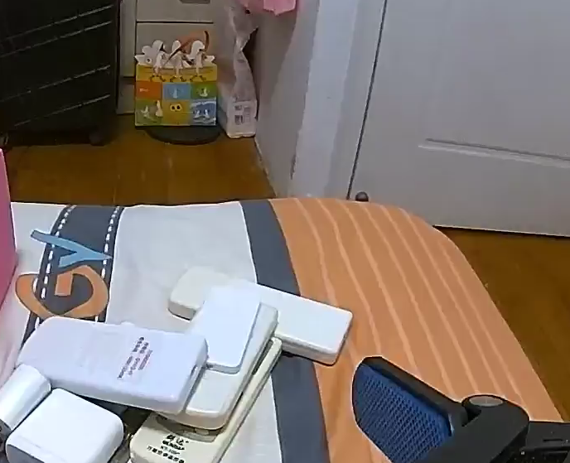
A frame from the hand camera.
<question>Is it more than 0.2 m from the camera to the cream remote-like slab at (200, 440)?</question>
<answer>Yes.</answer>
<question>Quick one: the small white square plug adapter at (65, 443) or the spot at pixel (391, 246), which is farther out from the camera?</question>
<answer>The spot at pixel (391, 246), I'd say.</answer>
<question>Estimate the camera's range to the flat white rectangular power bank at (119, 365). No need to be exact.</question>
<answer>Somewhere near 0.4 m.</answer>
<question>Camera distance of the spot at pixel (186, 58)? No need to be exact.</question>
<answer>Estimated at 1.8 m.</answer>
